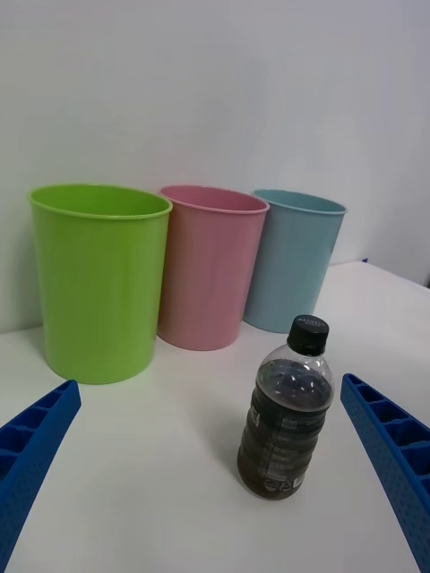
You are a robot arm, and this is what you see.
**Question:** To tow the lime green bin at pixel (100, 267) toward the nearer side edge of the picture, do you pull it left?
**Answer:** yes

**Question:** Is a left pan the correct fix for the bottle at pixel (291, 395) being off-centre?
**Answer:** no

